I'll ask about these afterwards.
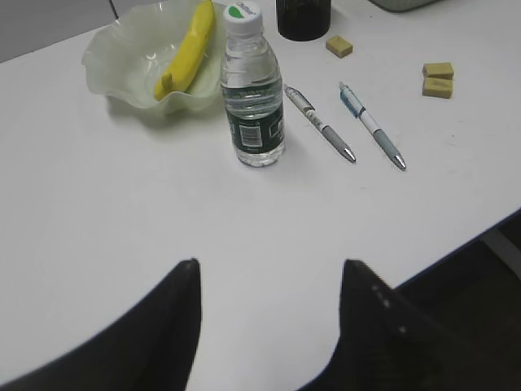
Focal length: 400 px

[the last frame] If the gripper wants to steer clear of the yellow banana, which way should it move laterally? Right.
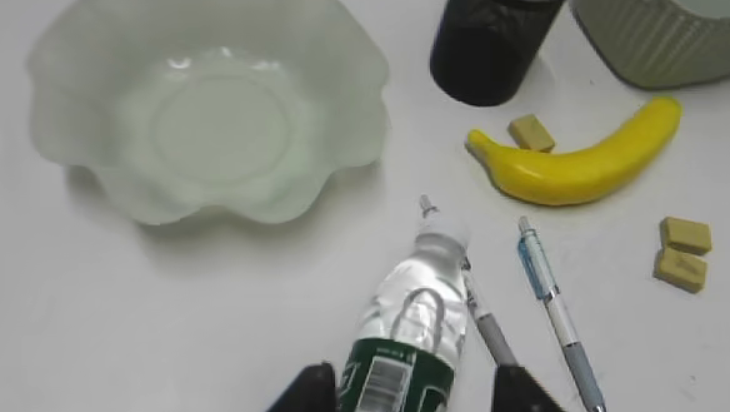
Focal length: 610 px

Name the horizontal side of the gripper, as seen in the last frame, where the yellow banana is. Right.
